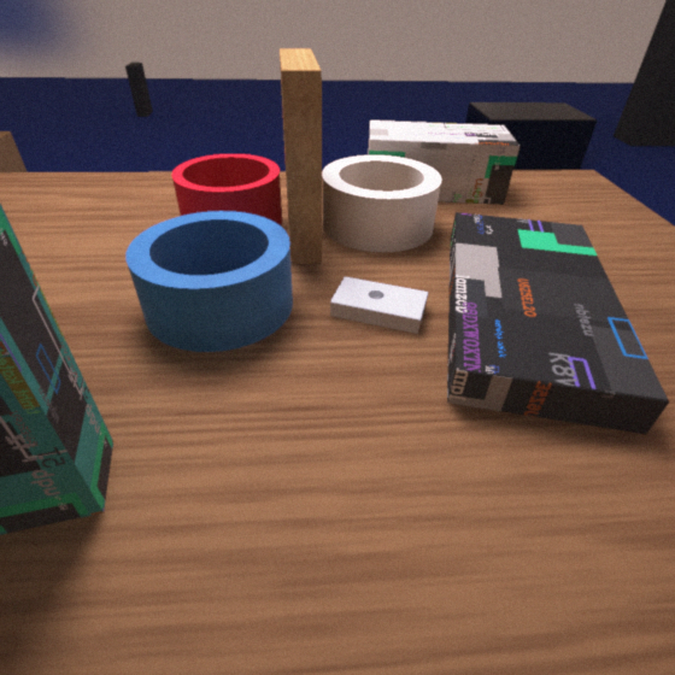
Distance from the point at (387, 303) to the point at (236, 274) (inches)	4 inches
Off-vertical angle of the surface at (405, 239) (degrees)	0 degrees
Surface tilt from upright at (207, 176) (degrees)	0 degrees
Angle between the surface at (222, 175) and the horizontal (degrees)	90 degrees
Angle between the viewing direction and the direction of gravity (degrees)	50 degrees
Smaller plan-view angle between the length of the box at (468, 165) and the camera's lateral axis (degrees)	4 degrees
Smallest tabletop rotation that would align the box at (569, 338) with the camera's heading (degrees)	10 degrees
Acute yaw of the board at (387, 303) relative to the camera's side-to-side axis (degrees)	17 degrees
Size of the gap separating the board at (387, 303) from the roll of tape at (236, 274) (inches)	1 inch
